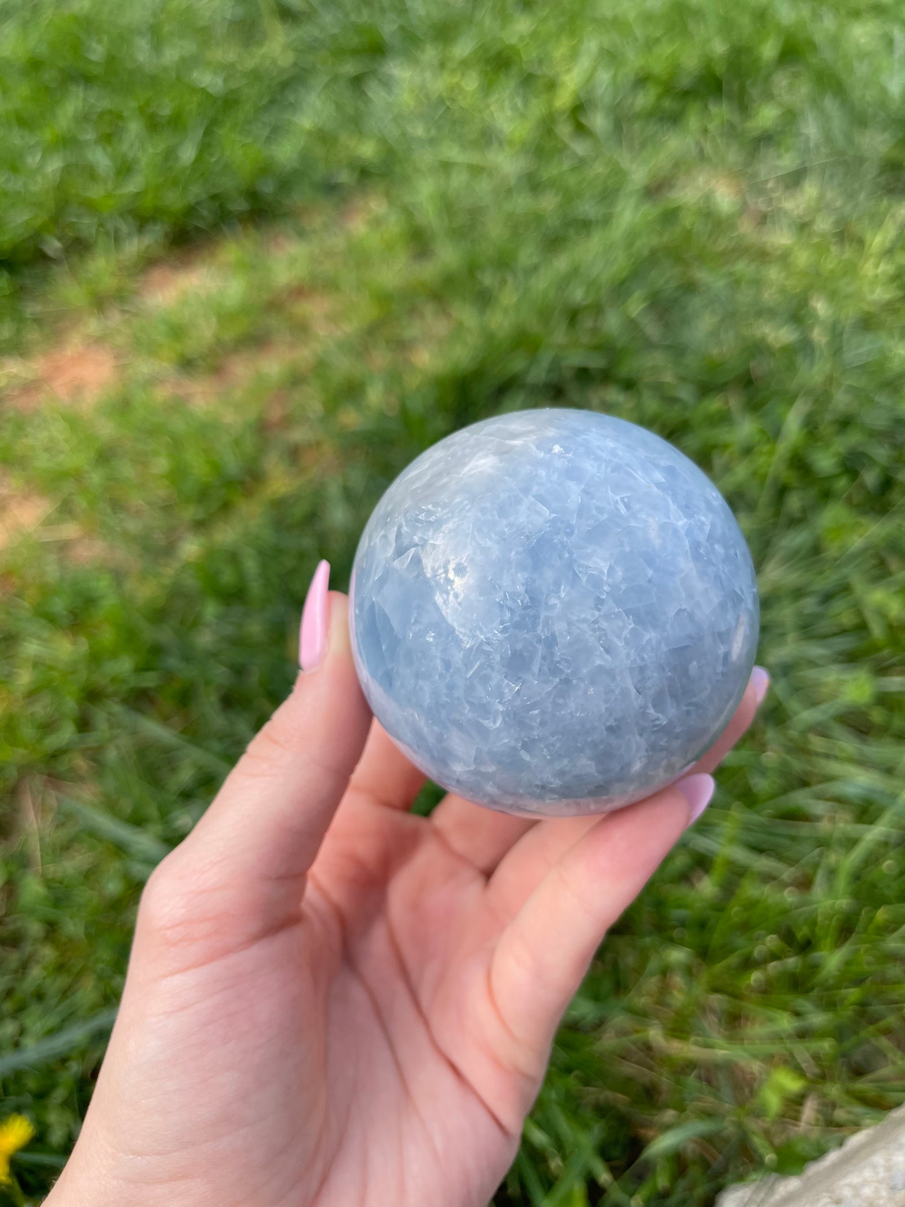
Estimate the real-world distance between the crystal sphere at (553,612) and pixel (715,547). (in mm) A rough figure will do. About 34mm.
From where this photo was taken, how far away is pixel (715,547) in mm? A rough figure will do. About 228mm.
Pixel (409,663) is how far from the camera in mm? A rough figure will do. About 224mm.
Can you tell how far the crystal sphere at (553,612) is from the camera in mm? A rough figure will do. About 215mm.
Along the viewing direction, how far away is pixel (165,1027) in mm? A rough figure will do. About 230mm.
